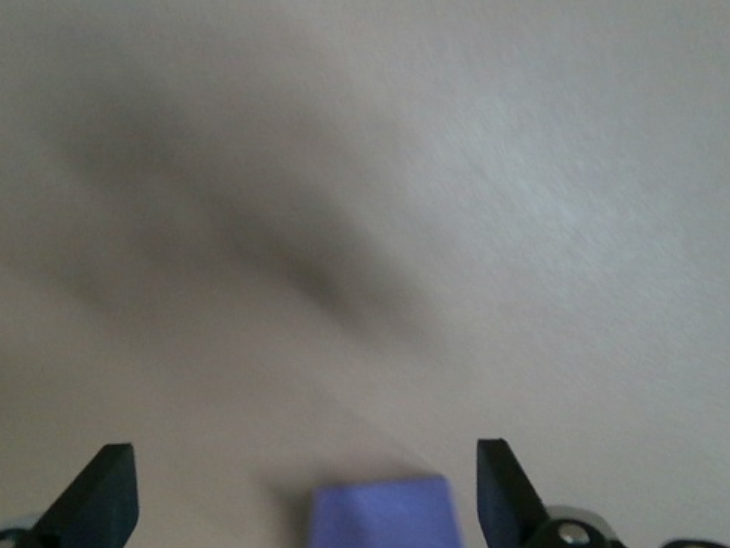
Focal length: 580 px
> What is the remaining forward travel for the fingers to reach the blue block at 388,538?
Estimated 3.9 centimeters.
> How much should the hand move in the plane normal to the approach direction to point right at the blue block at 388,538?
The gripper should go 2.6 centimeters right and 5.5 centimeters down.
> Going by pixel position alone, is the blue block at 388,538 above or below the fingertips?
In the image, the blue block at 388,538 is below the fingertips.
